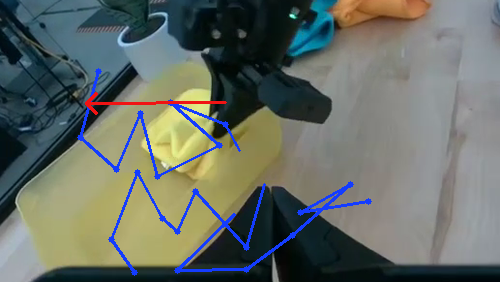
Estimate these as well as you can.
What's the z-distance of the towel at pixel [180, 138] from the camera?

Approximately 32.8 centimetres.

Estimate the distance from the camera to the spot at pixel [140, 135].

Approximately 39.4 centimetres.

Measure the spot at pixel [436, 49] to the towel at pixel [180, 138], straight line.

Approximately 31.5 centimetres.

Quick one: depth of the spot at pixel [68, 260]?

Approximately 32.0 centimetres.

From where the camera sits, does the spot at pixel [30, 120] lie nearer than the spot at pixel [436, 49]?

No.

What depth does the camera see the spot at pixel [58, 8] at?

Approximately 379.7 centimetres.

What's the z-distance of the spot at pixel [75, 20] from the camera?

Approximately 362.4 centimetres.

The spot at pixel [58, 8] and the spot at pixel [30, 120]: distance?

Approximately 209.9 centimetres.

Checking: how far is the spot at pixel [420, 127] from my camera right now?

Approximately 31.0 centimetres.

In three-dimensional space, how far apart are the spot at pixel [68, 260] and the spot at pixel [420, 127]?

Approximately 38.6 centimetres.

